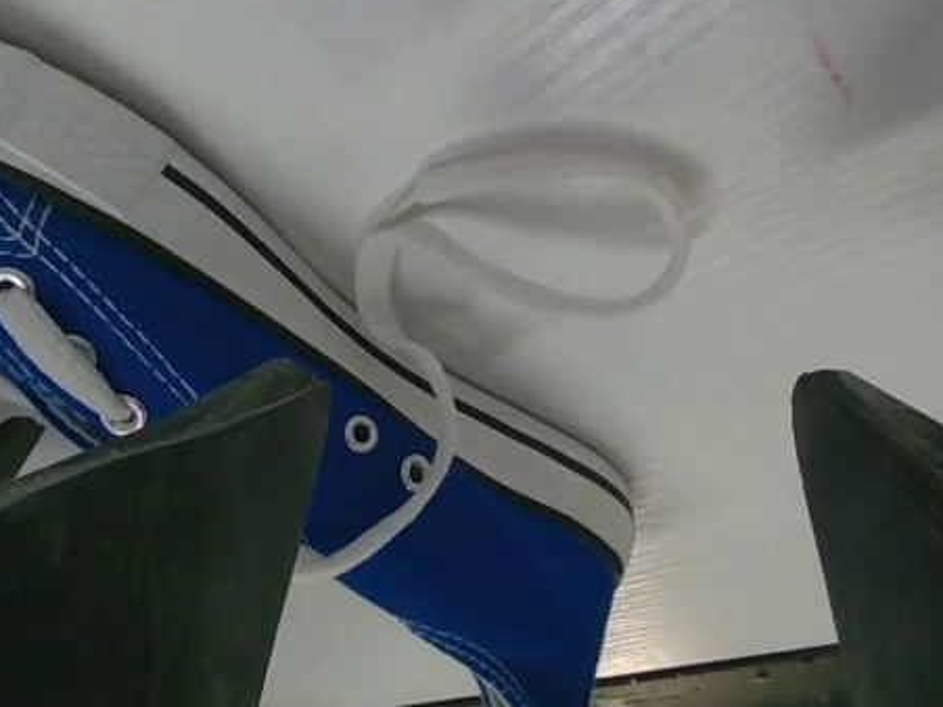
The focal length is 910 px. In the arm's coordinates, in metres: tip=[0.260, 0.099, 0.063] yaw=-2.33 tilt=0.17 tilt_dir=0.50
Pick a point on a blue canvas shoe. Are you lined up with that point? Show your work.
Blue canvas shoe: pixel (47, 245)
Going straight down, the gripper lands at: (600, 182)
Error right in the image ≈ -0.103 m
Error up in the image ≈ -0.003 m
Image right, in the arm's axes = (cos(yaw), sin(yaw)) = (cos(-2.33), sin(-2.33)) = (-0.688, -0.725)
Image up, in the arm's axes = (-sin(yaw), cos(yaw)) = (0.725, -0.688)
Move = error right × image right + error up × image up = -0.103 × (-0.688, -0.725) + (-0.003) × (0.725, -0.688) = (0.069, 0.077) m
New position = tip + move = (0.260, 0.099) + (0.069, 0.077) = (0.329, 0.176) m
Length of the move = √(0.069² + 0.077²) = 0.103 m
Lined up (within 0.02 m)? 0.103 ≥ 0.02, so no
